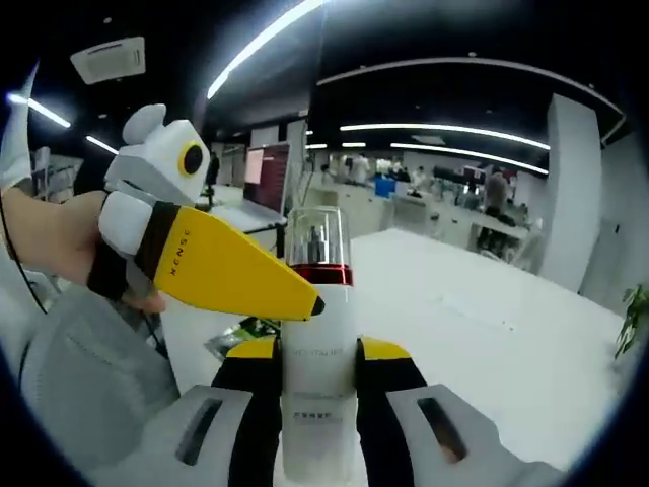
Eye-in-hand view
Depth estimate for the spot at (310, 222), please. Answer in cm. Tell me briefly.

Depth: 12 cm.

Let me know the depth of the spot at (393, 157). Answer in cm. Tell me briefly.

Around 527 cm.

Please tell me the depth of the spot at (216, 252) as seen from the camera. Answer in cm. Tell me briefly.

The spot at (216, 252) sits about 7 cm away.

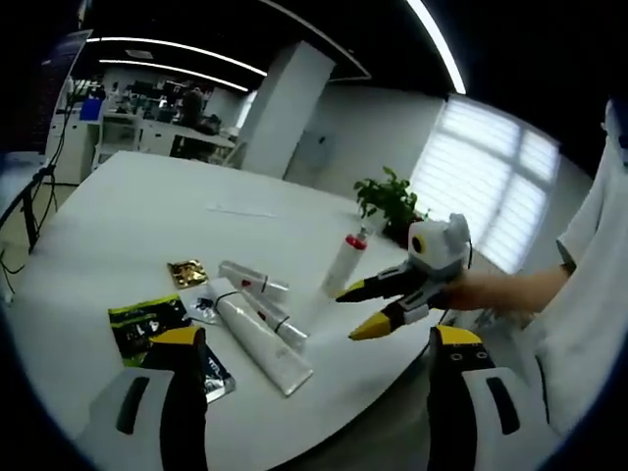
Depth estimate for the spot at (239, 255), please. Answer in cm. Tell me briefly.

Depth: 42 cm.

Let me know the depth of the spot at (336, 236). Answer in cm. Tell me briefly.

Around 78 cm.

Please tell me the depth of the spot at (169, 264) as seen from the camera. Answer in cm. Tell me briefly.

The spot at (169, 264) sits about 29 cm away.

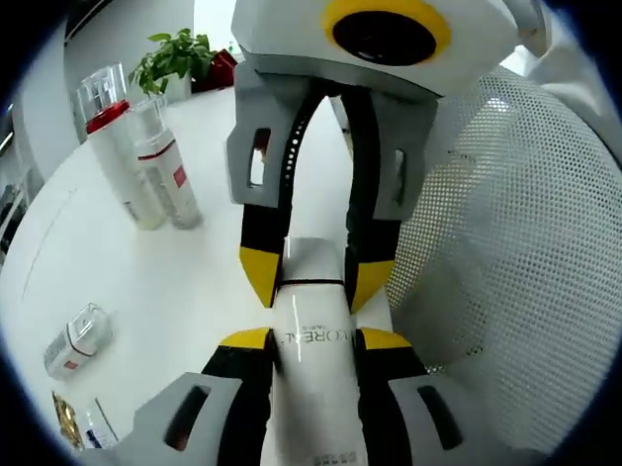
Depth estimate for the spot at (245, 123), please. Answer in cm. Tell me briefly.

Depth: 7 cm.

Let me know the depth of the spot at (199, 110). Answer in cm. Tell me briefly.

Around 45 cm.

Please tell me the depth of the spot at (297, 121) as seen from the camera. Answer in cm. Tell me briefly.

The spot at (297, 121) sits about 8 cm away.

